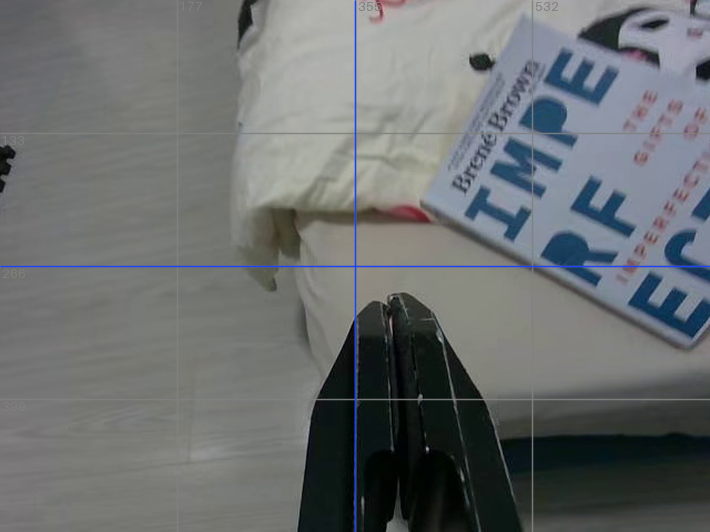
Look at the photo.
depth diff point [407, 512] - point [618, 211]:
-226 mm.
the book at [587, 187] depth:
302 mm.
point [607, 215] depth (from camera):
298 mm.
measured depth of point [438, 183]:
340 mm.
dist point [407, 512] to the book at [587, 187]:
286 mm.
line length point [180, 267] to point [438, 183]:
679 mm.
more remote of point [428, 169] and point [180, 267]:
Point [180, 267].
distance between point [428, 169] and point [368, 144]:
50 mm.
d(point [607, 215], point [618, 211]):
7 mm.
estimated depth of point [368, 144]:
355 mm.
